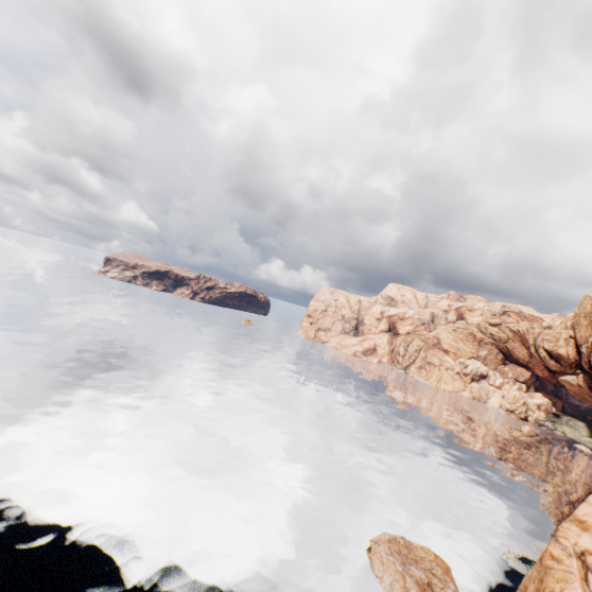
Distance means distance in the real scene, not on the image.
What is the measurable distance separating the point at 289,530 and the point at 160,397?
3036cm

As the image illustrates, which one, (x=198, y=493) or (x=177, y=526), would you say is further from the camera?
(x=198, y=493)

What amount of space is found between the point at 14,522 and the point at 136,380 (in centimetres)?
3292

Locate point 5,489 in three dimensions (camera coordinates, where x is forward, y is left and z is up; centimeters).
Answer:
(2720, 2370, -1597)

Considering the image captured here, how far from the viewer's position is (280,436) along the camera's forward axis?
5071 centimetres

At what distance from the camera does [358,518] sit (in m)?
36.1

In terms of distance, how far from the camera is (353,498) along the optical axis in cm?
3975

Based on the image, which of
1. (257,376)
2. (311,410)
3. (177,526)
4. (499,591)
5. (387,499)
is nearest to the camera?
(177,526)

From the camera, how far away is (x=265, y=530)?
30444 mm

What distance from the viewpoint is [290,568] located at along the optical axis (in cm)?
2713

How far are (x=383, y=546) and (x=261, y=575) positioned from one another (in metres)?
11.8

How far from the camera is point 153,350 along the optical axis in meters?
75.9

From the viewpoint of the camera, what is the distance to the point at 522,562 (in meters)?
36.3

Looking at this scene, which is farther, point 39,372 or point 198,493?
point 39,372

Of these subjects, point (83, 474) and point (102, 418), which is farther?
point (102, 418)

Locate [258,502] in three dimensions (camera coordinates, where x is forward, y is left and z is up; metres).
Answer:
(34.18, 3.86, -21.41)

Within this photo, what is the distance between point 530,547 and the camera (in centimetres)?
3961

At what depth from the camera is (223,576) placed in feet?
81.1

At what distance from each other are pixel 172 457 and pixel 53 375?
2615 cm

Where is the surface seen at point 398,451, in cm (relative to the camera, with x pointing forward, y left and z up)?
(5760, -1769, -2711)

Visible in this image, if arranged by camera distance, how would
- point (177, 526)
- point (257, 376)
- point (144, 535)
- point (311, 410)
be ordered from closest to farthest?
point (144, 535) < point (177, 526) < point (311, 410) < point (257, 376)

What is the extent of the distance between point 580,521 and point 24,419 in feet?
191

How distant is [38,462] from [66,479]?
3.73 metres
